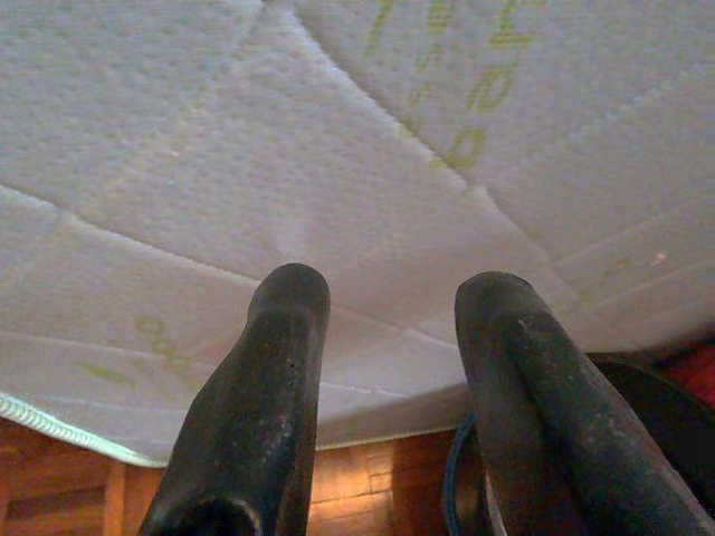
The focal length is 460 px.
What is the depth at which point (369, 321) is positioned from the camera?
11.00 inches

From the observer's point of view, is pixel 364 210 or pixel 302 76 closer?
pixel 302 76

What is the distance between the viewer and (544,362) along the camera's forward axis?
6.7 cm

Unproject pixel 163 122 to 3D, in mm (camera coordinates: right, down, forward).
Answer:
(-55, -43, 128)

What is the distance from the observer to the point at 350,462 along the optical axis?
0.661 meters

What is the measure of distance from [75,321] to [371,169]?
0.545 feet

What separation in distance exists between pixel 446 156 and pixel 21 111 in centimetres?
12.7

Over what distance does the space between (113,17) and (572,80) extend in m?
0.129

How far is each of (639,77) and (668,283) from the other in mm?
230

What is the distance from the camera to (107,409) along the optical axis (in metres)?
0.353

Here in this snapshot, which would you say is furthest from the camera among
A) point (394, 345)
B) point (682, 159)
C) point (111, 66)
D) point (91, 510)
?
point (91, 510)

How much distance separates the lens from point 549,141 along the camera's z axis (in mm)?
163

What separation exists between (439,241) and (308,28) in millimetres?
120

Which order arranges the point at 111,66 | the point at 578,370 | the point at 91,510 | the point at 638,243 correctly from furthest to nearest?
the point at 91,510, the point at 638,243, the point at 111,66, the point at 578,370

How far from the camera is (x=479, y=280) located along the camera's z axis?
3.99 inches

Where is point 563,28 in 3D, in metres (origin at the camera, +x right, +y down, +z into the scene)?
(0.057, -0.069, 0.124)

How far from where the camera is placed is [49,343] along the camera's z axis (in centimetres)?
24.0

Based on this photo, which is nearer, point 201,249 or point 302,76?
point 302,76

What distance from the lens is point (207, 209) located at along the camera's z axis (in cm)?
16.3

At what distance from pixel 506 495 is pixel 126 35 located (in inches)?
4.90

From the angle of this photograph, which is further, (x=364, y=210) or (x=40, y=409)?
(x=40, y=409)

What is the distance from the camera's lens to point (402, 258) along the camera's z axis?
218 millimetres

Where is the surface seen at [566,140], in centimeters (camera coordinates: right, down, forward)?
(7.6, -4.9, 16.4)
